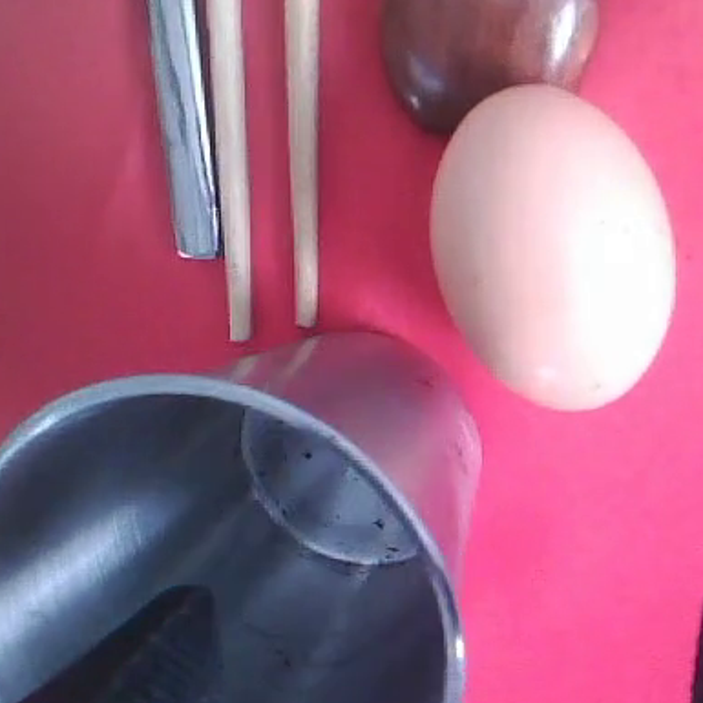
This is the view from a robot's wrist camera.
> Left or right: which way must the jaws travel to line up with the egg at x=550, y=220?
right
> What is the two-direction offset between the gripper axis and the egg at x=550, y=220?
Move the gripper 0.6 in right and 2.0 in up.
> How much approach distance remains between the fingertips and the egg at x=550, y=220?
1.8 in ahead.
